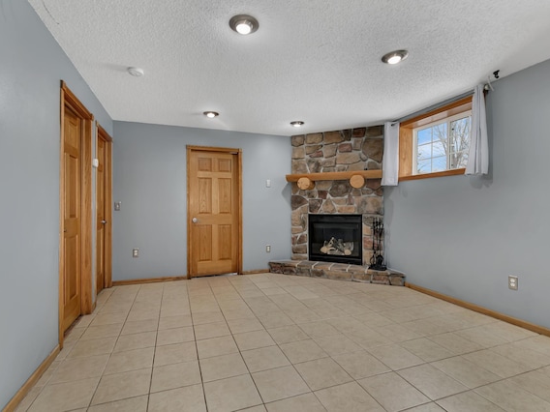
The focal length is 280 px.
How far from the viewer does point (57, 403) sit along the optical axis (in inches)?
61.6

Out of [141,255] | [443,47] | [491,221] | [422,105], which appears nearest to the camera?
[443,47]

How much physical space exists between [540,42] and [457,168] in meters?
1.34

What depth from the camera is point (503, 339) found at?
2309 millimetres

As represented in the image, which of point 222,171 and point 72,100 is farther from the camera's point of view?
point 222,171

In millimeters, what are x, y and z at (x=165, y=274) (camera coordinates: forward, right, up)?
(4147, -1632, -1016)

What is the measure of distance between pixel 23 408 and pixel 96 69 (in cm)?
253

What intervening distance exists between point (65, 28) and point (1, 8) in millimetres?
549

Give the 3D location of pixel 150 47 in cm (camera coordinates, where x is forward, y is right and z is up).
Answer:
(216, -96, 123)

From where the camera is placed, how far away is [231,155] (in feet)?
15.0

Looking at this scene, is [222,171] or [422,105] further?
[222,171]

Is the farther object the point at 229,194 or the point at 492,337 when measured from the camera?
the point at 229,194

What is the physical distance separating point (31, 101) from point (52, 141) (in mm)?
360

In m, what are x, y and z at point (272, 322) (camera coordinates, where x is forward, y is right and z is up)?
(2.67, -0.02, -1.12)

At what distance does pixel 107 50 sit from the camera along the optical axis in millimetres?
2203

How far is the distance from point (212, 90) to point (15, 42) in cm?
164

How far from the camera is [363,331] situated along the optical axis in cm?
247

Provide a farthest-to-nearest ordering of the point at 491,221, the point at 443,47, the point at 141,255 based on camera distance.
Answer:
1. the point at 141,255
2. the point at 491,221
3. the point at 443,47

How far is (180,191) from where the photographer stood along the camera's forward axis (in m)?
4.24

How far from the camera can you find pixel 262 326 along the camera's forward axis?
8.47 feet

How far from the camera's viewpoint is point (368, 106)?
3439 millimetres

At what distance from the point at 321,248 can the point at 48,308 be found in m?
3.68

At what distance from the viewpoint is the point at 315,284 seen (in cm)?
394
